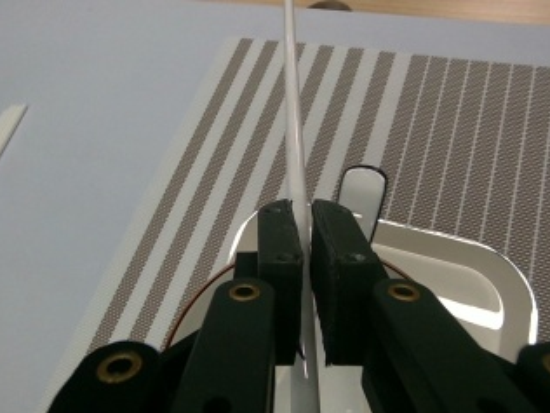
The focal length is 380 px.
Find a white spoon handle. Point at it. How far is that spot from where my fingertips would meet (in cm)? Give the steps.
Where the fingertips would meet: at (300, 237), depth ≈ 11.2 cm
White spoon handle: at (361, 197), depth ≈ 14.1 cm
Forward = object depth - fingertip depth = 14.1 - 11.2 = 2.9 cm
Right of the fingertips ≈ 2.5 cm
Down from the fingertips ≈ -1.3 cm
Total distance = √(forward² + right² + down²) = √(2.9² + 2.5² + (-1.3)²) = 4.0 cm
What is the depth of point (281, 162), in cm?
25.3
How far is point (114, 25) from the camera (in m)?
0.358
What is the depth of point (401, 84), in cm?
25.6
